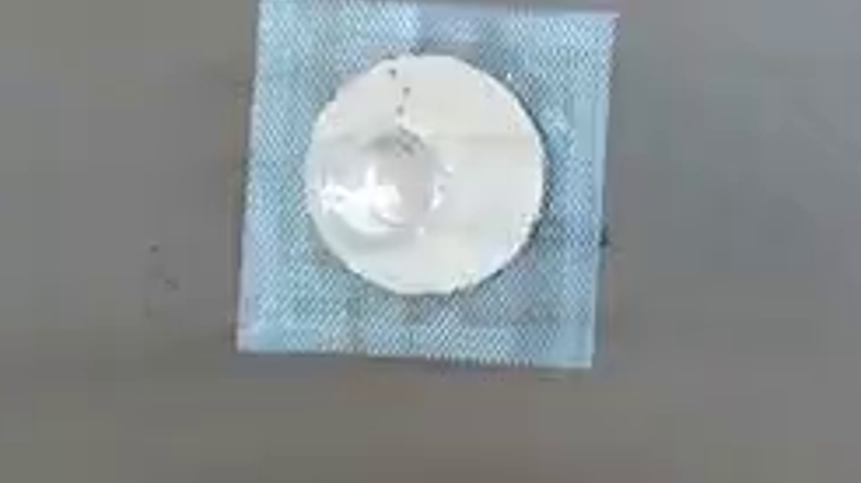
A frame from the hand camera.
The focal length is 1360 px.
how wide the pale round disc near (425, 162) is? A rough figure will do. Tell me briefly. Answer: It's about 82 millimeters across.
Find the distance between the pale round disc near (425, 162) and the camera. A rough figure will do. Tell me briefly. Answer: Maybe 469 millimeters.
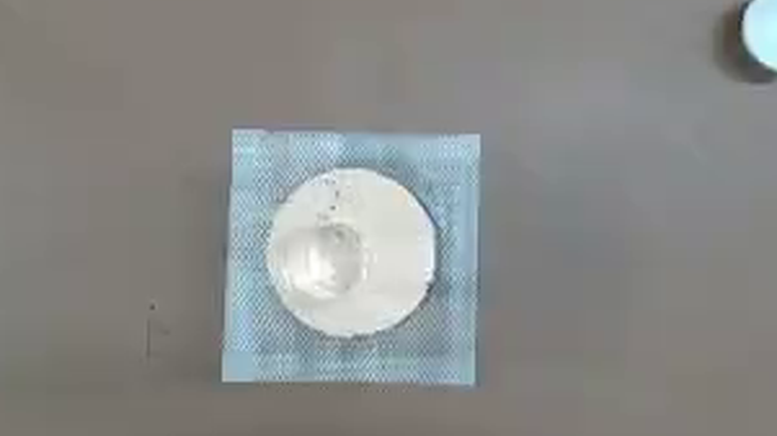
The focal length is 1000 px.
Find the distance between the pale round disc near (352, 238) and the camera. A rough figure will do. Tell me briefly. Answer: Maybe 492 millimeters.
